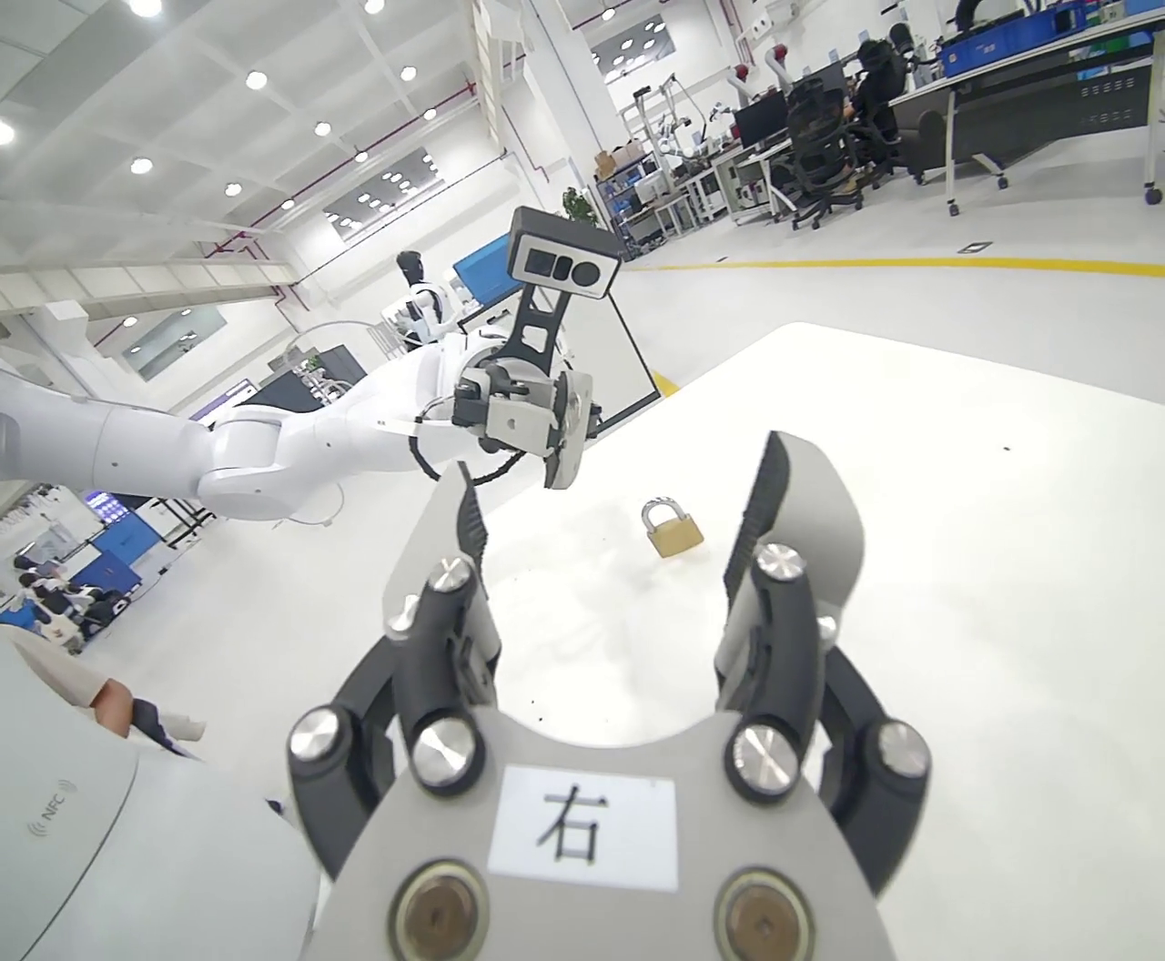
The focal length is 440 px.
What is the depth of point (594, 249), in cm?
25.7
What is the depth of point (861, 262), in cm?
223.4
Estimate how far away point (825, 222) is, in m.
3.004
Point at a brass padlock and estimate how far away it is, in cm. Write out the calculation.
Location: (677, 535)
Endpoints: (649, 536), (687, 514)
Span in the image = √((687 − 649)² + (536 − 514)²) = 44 px
Actual span ≈ 4.0 cm
Distance from the camera = focal length × actual span ÷ span in the image = 440 × 4.0 ÷ 44 = 40.0 cm
